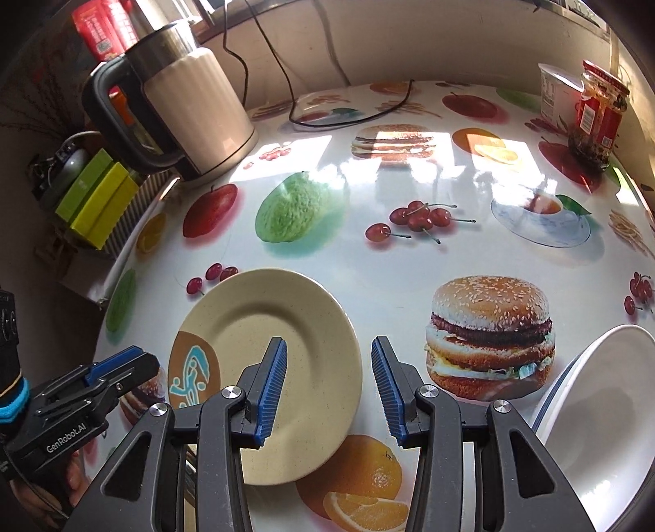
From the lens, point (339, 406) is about 4.8 inches away.
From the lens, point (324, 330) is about 5.8 inches away.
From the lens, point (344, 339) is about 5.5 inches away.
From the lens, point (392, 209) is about 7.7 inches away.
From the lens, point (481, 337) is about 5.2 inches away.
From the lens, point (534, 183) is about 6.6 inches away.
